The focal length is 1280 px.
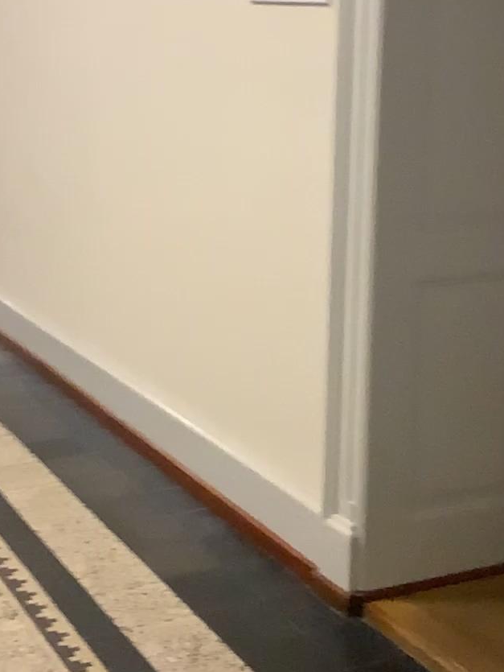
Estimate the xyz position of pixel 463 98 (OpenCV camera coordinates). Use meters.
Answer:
(0.52, -0.58, 3.14)

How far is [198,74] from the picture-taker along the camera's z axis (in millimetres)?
3793

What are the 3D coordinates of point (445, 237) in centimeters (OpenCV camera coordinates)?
(49, -25, 322)

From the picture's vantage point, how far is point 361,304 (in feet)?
10.3

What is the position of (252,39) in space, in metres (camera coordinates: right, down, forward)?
(0.00, -0.82, 3.49)

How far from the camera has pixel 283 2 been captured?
10.9 feet

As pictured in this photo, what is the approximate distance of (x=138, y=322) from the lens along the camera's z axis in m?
4.32

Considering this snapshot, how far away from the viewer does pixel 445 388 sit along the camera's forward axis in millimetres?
3339

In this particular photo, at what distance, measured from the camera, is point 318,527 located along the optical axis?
132 inches

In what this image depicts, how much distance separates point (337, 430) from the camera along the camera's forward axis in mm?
3229

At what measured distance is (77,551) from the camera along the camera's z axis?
363 centimetres

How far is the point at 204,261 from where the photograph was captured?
3.85 m
